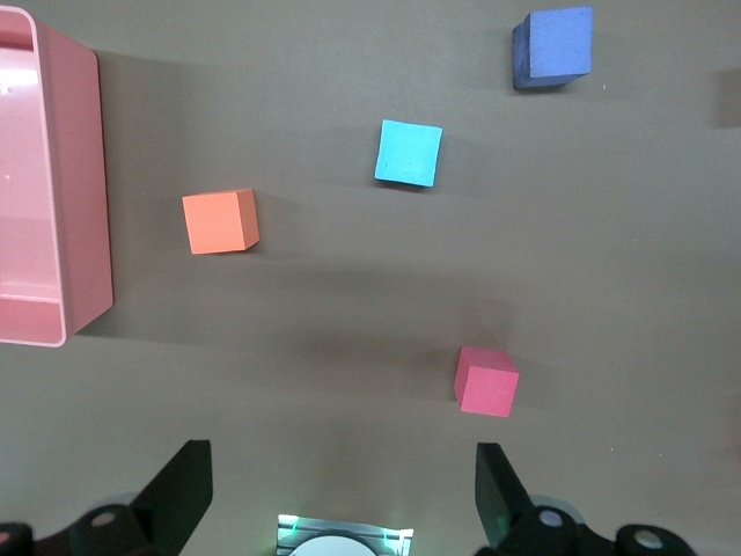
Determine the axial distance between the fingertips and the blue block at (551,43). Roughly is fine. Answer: Roughly 0.29 metres.
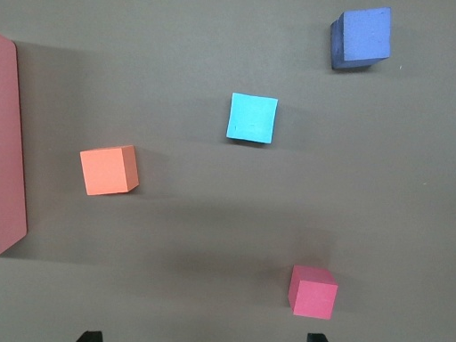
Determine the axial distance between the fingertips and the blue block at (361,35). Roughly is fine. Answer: Roughly 0.29 metres.
